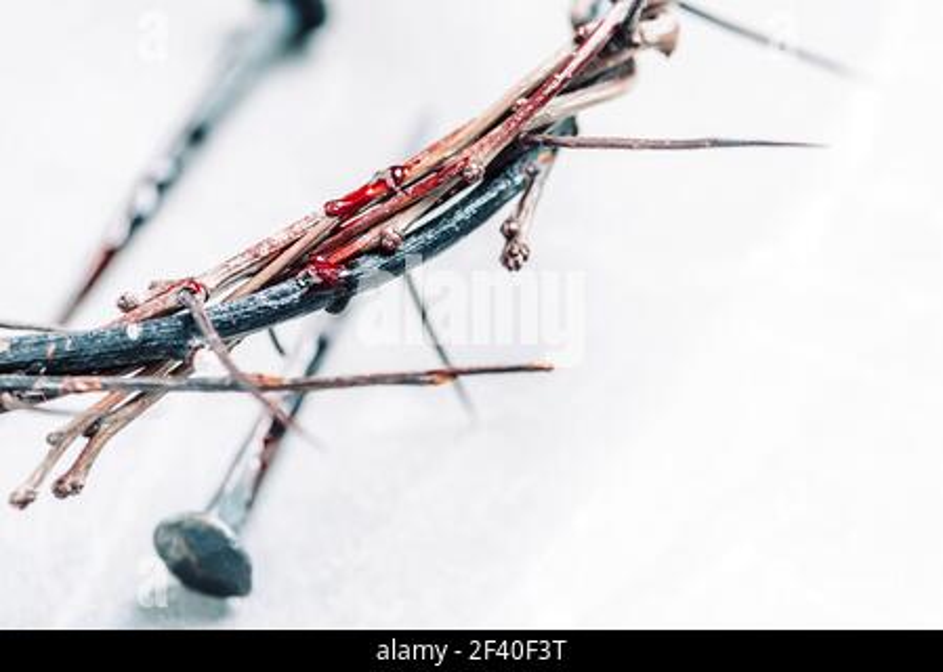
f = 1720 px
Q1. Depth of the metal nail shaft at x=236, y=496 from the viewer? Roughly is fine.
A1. about 39 cm

